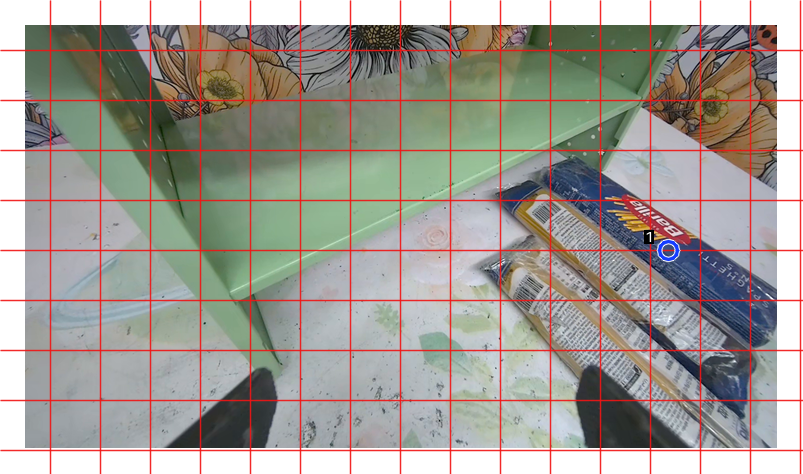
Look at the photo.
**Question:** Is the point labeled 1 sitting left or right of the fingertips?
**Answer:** right

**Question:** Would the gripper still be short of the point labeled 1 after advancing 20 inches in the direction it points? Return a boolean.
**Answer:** false

